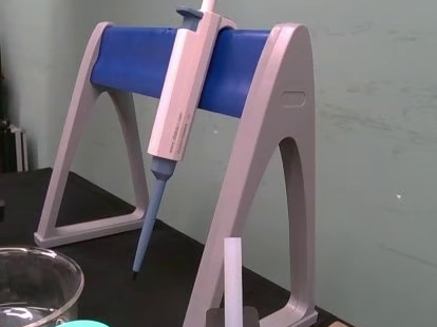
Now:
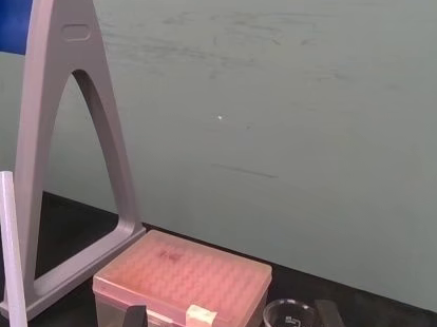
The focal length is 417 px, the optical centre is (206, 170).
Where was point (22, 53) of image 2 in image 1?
[237, 115]
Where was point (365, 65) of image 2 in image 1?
out of view
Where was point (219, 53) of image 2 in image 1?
[408, 127]
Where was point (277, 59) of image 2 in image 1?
out of view
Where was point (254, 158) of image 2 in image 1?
out of view
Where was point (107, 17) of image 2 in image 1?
hidden
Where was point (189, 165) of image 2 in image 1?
[354, 242]
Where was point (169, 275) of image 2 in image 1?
out of view
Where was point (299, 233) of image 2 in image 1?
out of view
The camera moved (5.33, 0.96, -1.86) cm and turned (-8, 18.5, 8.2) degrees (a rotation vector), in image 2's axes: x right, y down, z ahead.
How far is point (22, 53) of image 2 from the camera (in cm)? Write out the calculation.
Same point in image 1: (237, 115)
Lens distortion: small
Without the rotation = (237, 115) rotated by (8, -18.5, -8.2) degrees = (86, 57)
Disparity in x = 86 - 22 = 64 px
Pixels from centre = 86 - 206 = -120 px
Depth = (focal length · move right - pixels from centre · move ahead) / disparity = (417 · 5.33 - (-120) · (-1.86)) / 64 = (2222.61 - 223.2) / 64 = 1999.41 / 64 = 31.2 cm
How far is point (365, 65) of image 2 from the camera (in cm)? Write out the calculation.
Same point in image 1: out of view, so can't triangulate
Depth by eye ≈ 58.9 cm
